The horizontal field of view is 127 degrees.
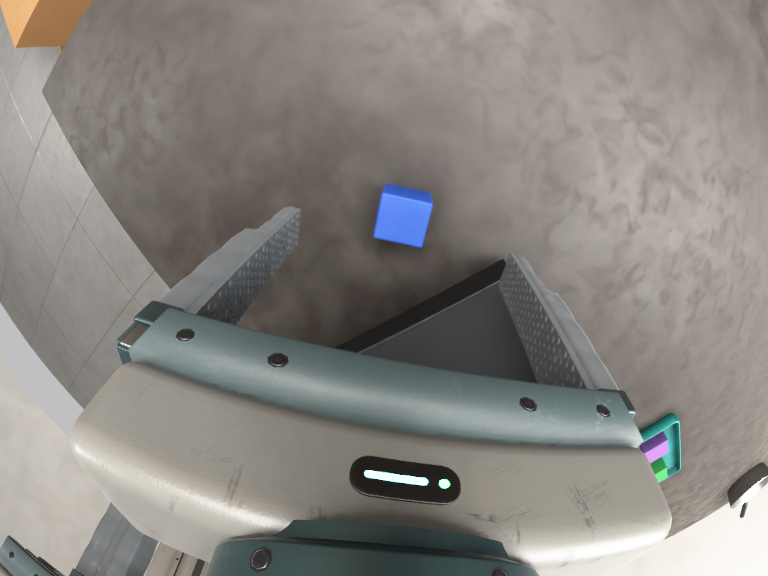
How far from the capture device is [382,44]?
21.9 cm

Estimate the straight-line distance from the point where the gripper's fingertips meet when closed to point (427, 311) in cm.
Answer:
10.8

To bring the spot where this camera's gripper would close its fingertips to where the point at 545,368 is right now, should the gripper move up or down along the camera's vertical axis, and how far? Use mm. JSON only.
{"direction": "down", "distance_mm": 58}

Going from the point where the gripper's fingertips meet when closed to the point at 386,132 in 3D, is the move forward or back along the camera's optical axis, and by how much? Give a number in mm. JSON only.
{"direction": "forward", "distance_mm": 47}

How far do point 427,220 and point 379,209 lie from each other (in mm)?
36

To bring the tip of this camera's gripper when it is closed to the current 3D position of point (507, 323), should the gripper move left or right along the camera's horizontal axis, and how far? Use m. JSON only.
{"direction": "right", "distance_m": 0.071}

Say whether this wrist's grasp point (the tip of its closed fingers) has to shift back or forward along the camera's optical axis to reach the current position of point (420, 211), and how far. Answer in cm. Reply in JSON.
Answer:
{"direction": "forward", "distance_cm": 3.7}

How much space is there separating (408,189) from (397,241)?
0.045 metres

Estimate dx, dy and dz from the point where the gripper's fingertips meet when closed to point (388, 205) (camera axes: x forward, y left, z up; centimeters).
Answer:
(3.7, 0.8, 3.5)

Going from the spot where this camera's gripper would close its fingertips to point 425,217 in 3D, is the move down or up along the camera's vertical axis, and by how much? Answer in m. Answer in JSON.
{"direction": "up", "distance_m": 0.027}

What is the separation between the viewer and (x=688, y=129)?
0.210 m

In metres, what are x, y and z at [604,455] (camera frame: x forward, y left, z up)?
(0.060, -0.049, -0.038)

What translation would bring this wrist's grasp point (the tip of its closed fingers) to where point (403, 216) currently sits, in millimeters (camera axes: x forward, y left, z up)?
(40, -2, 27)

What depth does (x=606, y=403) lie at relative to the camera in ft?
0.252

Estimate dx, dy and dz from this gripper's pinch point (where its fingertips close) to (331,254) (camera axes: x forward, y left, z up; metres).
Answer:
(0.102, 0.059, 0.006)

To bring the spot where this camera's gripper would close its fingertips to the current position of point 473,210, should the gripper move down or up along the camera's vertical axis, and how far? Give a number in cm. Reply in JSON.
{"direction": "up", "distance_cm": 4.0}

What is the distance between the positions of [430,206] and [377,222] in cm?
4.1

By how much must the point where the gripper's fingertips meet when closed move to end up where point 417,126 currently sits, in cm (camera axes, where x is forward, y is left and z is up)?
(4.2, -1.4, 10.2)

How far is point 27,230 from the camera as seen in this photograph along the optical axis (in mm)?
1250

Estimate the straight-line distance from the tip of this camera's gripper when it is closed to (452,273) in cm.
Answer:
11.2
